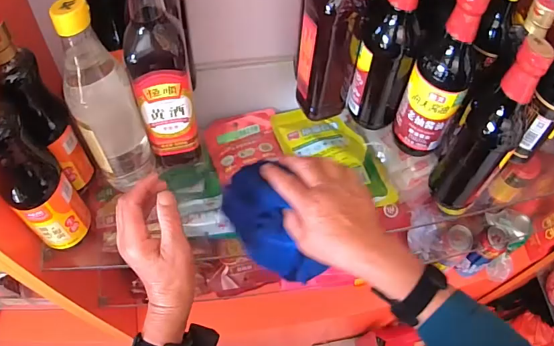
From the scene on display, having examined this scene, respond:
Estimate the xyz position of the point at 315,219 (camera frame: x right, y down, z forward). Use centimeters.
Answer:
(3.7, 4.5, 39.5)

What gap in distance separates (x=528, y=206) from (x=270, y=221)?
28.80 inches

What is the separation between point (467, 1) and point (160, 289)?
0.399 m

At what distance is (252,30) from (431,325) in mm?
421

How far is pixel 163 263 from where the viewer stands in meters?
0.365

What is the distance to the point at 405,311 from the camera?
14.03 inches

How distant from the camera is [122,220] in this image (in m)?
0.370

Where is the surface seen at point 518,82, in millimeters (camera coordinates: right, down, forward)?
(216, -77, 315)

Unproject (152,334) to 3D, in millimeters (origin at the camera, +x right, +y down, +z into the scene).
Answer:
(-121, 161, 372)

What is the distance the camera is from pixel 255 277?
0.775m

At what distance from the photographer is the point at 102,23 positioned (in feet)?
1.393

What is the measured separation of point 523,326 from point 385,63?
3.458 ft

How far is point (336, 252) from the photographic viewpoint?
1.265 ft

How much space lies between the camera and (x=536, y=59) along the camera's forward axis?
28.5cm

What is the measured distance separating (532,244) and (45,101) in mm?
1008

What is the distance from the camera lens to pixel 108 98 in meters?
0.361

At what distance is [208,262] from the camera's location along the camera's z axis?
2.471 feet
